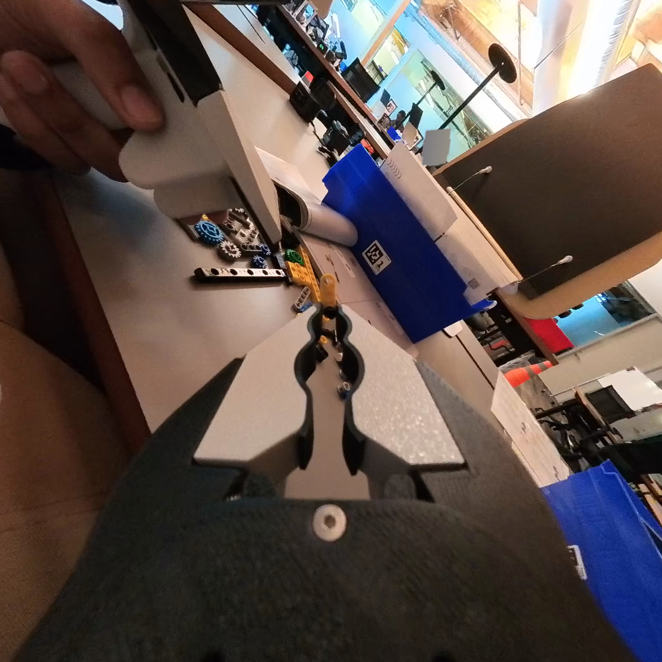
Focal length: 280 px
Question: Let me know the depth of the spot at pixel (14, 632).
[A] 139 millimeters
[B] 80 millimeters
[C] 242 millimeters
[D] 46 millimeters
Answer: B

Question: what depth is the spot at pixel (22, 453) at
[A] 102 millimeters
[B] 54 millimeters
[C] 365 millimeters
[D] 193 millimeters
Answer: A

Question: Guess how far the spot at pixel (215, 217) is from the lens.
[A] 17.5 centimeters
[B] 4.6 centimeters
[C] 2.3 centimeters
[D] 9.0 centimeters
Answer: A

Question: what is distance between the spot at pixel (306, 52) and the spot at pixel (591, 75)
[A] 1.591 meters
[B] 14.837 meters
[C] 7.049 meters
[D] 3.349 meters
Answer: D

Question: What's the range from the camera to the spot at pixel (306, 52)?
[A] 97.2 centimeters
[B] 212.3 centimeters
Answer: B

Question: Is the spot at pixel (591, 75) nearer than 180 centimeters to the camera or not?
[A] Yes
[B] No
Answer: B

